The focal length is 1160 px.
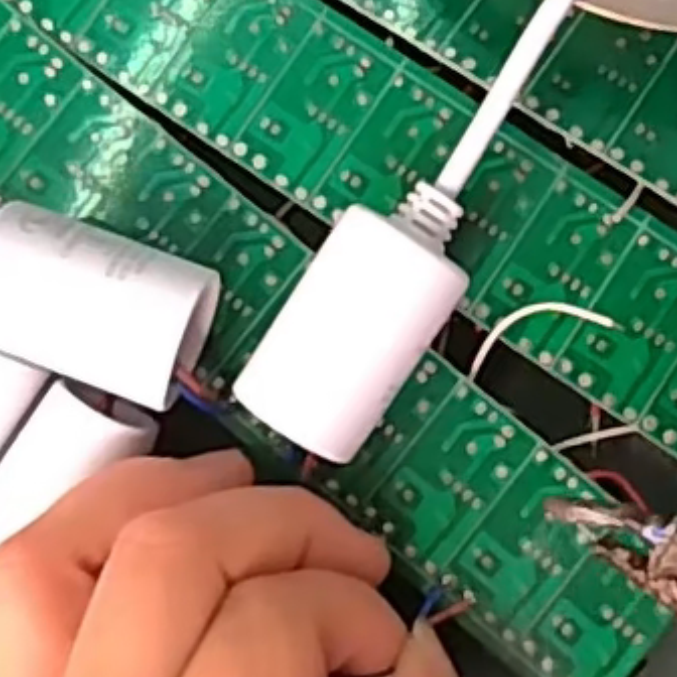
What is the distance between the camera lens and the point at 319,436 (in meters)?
0.217

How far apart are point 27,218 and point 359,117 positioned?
0.069m

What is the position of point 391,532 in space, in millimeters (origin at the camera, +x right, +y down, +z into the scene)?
(11, 39, 241)

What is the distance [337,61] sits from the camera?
24.6 centimetres

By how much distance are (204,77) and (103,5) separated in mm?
27

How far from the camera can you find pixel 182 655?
197 millimetres

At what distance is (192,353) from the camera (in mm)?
244

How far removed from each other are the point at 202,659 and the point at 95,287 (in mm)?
70

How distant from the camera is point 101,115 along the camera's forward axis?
251mm

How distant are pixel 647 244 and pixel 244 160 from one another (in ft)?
0.284

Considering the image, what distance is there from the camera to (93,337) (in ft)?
0.745

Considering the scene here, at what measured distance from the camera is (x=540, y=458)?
0.234 m

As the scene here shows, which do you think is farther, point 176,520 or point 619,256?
point 619,256

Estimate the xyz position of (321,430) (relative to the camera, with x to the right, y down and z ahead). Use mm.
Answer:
(-3, 16, 217)

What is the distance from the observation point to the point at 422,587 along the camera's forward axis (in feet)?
0.783

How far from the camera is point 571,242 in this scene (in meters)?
0.237

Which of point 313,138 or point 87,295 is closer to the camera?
point 87,295

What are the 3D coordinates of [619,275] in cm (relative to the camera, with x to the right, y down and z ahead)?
(5.8, -1.3, 23.5)

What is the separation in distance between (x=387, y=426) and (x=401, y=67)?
75 millimetres

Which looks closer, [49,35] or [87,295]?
[87,295]

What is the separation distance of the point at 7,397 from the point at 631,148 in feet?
0.441
